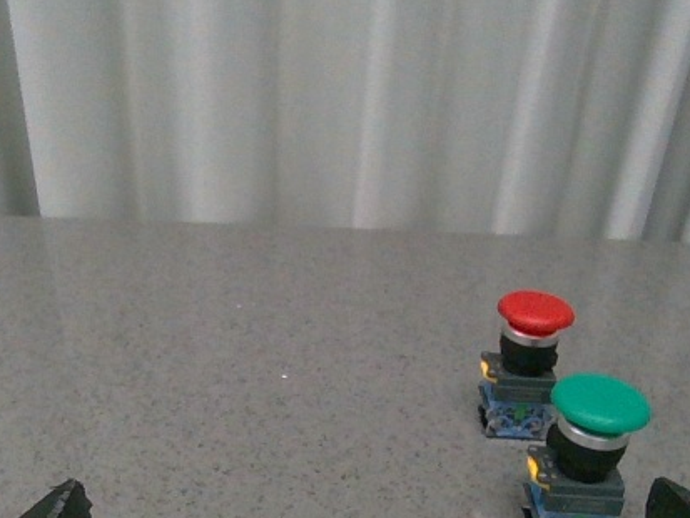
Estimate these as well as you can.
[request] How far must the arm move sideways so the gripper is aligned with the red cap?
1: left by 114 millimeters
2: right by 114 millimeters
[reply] 2
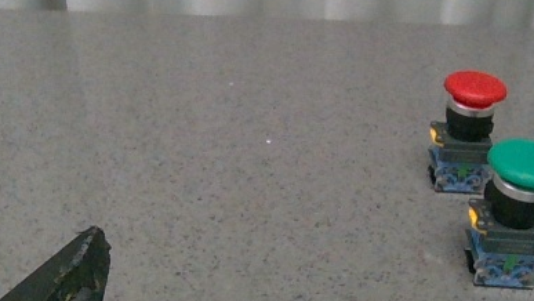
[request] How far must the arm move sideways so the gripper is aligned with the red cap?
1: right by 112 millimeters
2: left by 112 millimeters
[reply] 1
